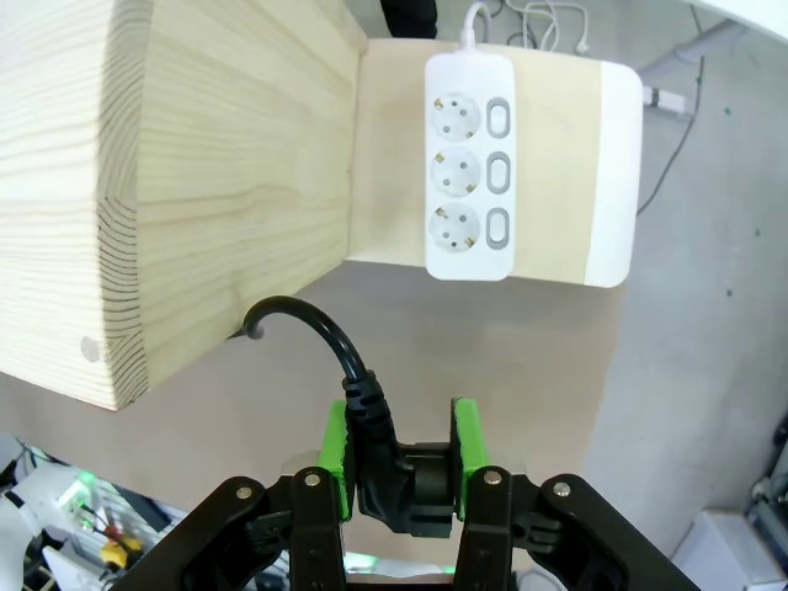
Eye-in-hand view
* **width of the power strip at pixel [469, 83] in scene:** 6.7 centimetres.
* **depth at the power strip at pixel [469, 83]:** 30.4 centimetres.
